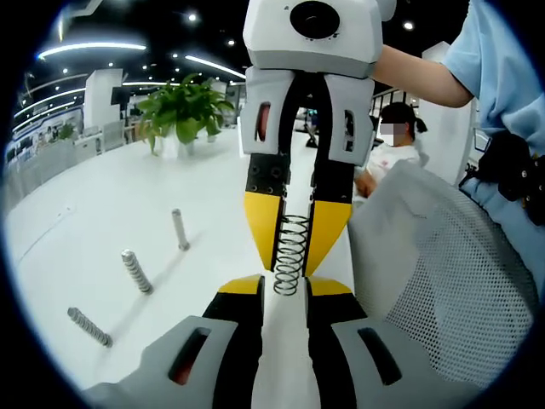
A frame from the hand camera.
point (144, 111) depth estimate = 49 cm
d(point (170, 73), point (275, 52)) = 649 cm
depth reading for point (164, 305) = 14 cm
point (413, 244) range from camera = 18 cm
